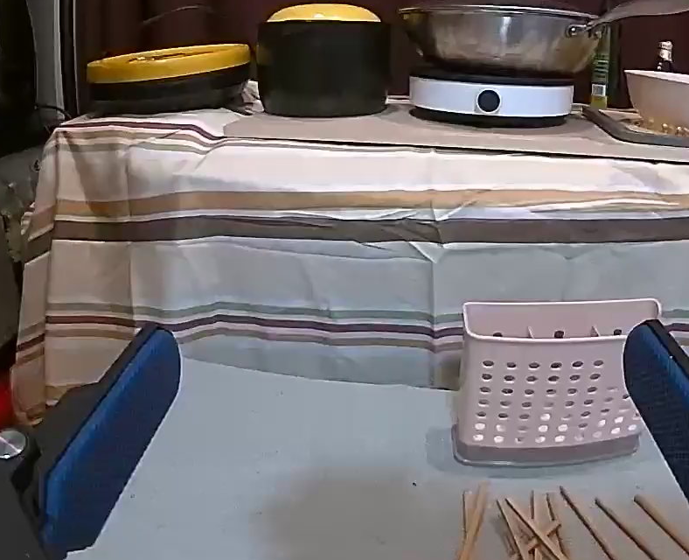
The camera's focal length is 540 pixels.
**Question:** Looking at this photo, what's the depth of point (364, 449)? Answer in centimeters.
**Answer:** 50.4 cm

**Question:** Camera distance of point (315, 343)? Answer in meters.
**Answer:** 0.717 m

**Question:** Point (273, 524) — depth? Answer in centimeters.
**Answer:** 42.0 cm

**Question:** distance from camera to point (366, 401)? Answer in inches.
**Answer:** 22.4 in

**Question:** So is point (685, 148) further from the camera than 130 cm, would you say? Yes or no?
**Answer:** No

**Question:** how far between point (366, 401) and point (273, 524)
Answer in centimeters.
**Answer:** 18.8 cm

